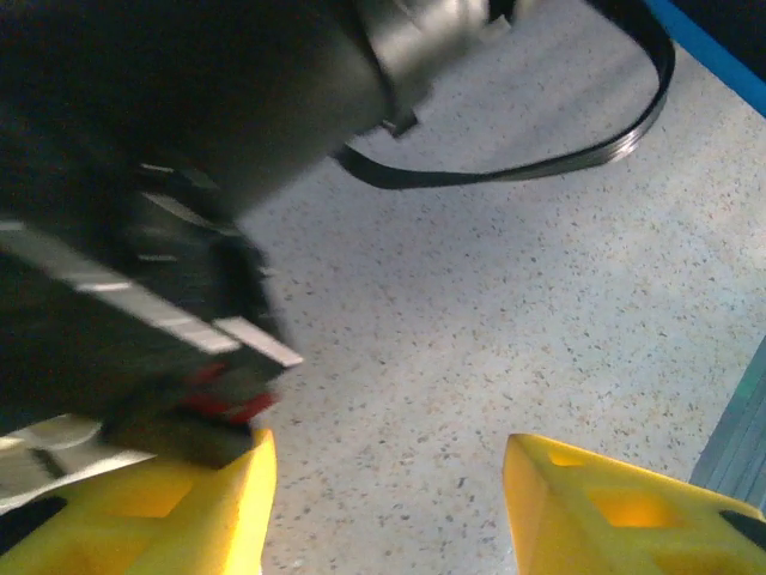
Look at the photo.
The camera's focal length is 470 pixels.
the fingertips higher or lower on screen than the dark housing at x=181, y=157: lower
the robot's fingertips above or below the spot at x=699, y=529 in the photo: above
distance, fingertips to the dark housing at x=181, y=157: 6.7 cm
